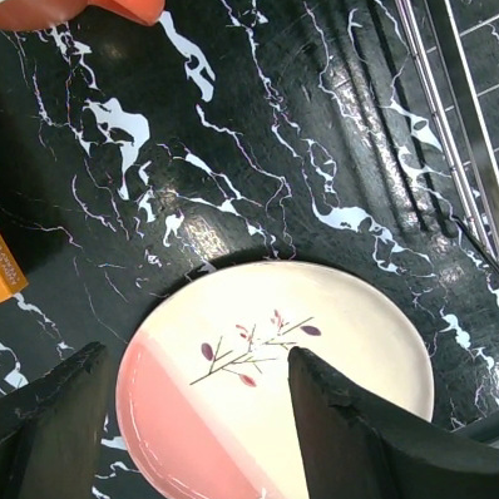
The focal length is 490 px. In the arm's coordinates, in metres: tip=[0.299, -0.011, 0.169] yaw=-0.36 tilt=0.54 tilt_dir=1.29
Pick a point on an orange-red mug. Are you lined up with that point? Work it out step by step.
Orange-red mug: pixel (6, 8)
Where the gripper would land: (215, 239)
Error right in the picture ≈ -0.075 m
Error up in the picture ≈ 0.105 m
Picture right, in the arm's axes = (cos(yaw), sin(yaw)) = (cos(-0.36), sin(-0.36)) = (0.936, -0.352)
Picture up, in the arm's axes = (-sin(yaw), cos(yaw)) = (0.352, 0.936)
Move = error right · picture right + error up · picture up = -0.075 · (0.936, -0.352) + 0.105 · (0.352, 0.936) = (-0.033, 0.125) m
Target = tip + move = (0.299, -0.011) + (-0.033, 0.125) = (0.266, 0.114) m
Distance to move = √((-0.033)² + 0.125²) = 0.129 m
Lined up (within 0.02 m)? 0.129 ≥ 0.02, so no
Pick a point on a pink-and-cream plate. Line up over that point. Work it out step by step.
Pink-and-cream plate: pixel (203, 405)
Where the gripper would land: (215, 239)
Error right in the picture ≈ -0.005 m
Error up in the picture ≈ -0.114 m
Picture right, in the arm's axes = (cos(yaw), sin(yaw)) = (cos(-0.36), sin(-0.36)) = (0.936, -0.352)
Picture up, in the arm's axes = (-sin(yaw), cos(yaw)) = (0.352, 0.936)
Move = error right · picture right + error up · picture up = -0.005 · (0.936, -0.352) + (-0.114) · (0.352, 0.936) = (-0.045, -0.105) m
Target = tip + move = (0.299, -0.011) + (-0.045, -0.105) = (0.254, -0.116) m
Distance to move = √((-0.045)² + (-0.105)²) = 0.114 m
Lined up to begin with (within 0.02 m)? 0.114 ≥ 0.02, so no
